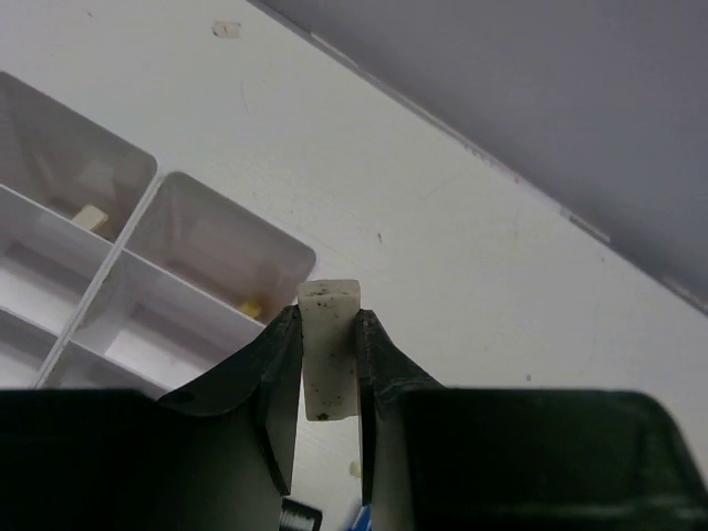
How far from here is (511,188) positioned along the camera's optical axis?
0.513 m

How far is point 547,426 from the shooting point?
32 millimetres

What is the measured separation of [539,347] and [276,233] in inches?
13.09

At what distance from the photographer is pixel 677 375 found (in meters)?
0.511

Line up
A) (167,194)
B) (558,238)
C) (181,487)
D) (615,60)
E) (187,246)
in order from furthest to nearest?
(558,238), (615,60), (187,246), (167,194), (181,487)

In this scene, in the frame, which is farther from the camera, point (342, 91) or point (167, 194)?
point (342, 91)

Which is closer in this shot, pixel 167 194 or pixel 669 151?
pixel 167 194

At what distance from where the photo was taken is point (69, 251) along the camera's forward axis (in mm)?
271

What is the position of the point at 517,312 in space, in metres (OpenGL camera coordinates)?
(0.180, -0.045, -0.455)

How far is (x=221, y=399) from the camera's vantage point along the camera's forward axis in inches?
2.90

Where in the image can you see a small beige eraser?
(331, 365)

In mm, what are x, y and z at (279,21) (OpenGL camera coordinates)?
(-75, 281, -488)

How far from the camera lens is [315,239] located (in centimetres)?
40.0

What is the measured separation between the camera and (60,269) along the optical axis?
0.314m

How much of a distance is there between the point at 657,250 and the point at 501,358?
0.298m

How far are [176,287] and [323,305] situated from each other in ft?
0.465

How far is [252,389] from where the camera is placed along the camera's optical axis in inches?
3.07

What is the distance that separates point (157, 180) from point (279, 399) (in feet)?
0.626
